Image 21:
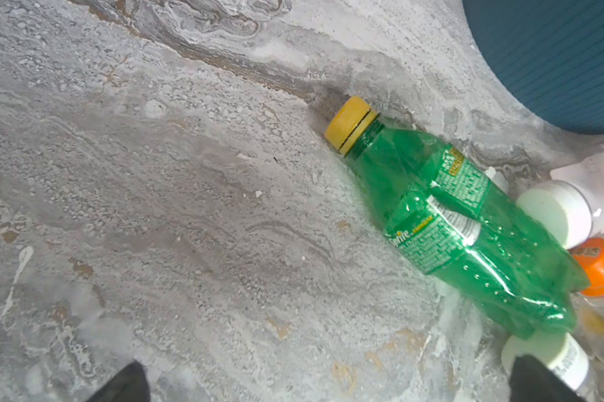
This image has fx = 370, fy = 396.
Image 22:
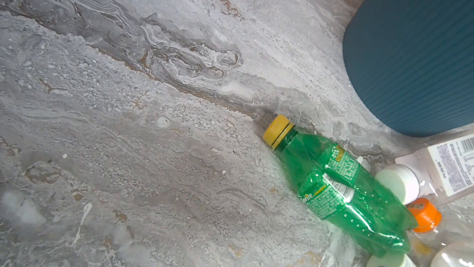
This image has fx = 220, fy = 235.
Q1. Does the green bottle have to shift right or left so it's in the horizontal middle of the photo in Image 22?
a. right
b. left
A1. b. left

